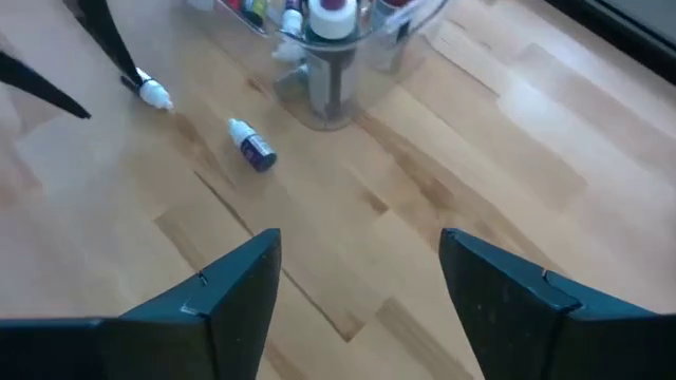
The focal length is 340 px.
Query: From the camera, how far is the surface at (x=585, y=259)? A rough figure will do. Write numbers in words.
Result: twenty-five centimetres
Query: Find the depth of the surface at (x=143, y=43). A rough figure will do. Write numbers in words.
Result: thirty centimetres
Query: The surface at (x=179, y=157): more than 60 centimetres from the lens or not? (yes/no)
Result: no
